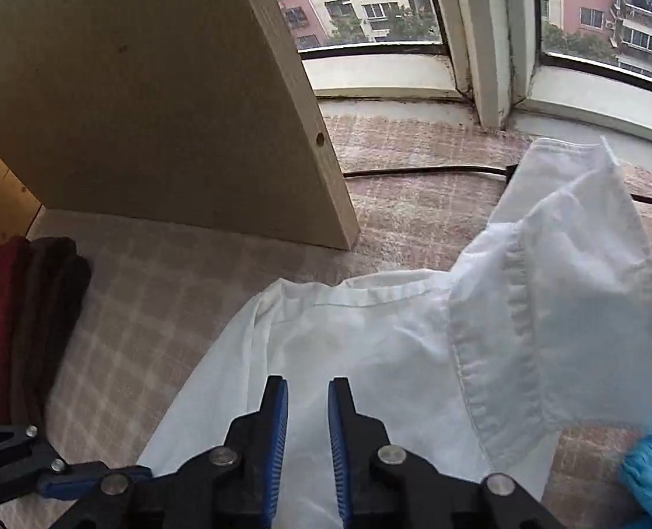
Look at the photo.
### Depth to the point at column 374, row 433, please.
It's roughly 89 millimetres from the lens.

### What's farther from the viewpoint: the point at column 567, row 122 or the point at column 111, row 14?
The point at column 567, row 122 is the more distant one.

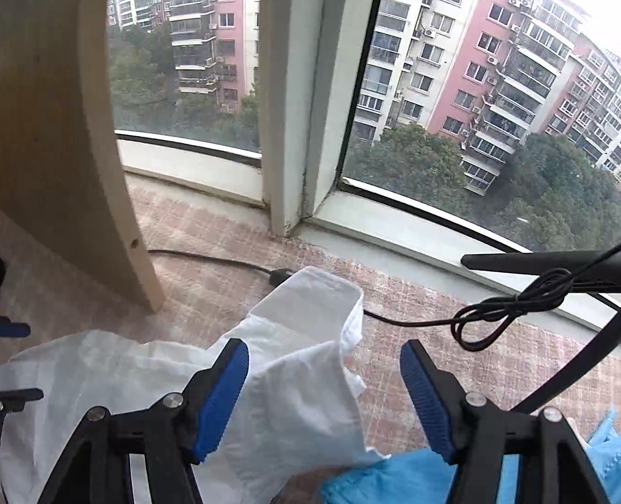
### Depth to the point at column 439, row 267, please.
It's roughly 230 millimetres from the lens.

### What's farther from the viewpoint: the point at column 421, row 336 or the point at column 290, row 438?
The point at column 421, row 336 is the more distant one.

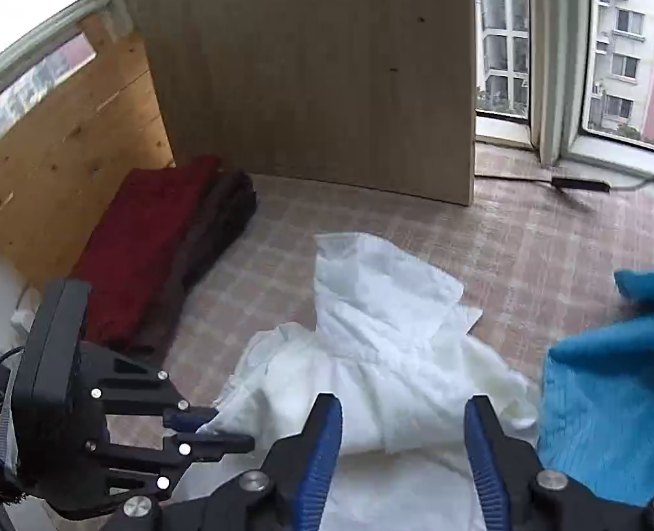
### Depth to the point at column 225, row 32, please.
It's roughly 430 millimetres from the lens.

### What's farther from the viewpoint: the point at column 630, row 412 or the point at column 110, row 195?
The point at column 110, row 195 is the more distant one.

